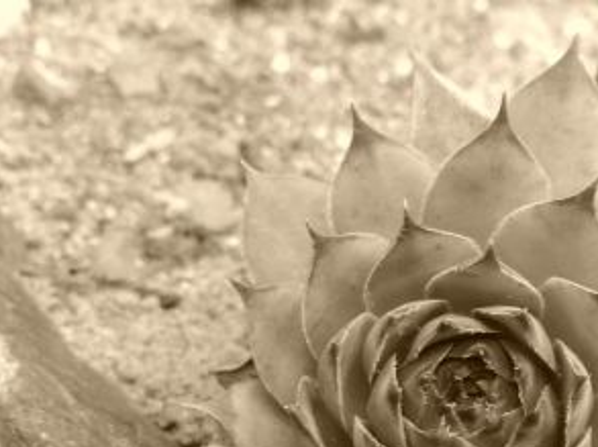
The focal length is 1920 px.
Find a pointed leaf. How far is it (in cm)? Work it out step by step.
Location: (566, 125)
Edges: (550, 68), (584, 184)
Size in the image = √((584 - 550)² + (184 - 68)²) = 121 px
Real size ≈ 2.1 cm
Depth = focal length · real size / size in the image = 1920 · 2.1 / 121 = 33.3 cm
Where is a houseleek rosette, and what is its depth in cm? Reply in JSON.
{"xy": [507, 360], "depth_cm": 31.1}
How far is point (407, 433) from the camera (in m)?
0.30
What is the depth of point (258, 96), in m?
0.42
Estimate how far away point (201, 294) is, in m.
0.38
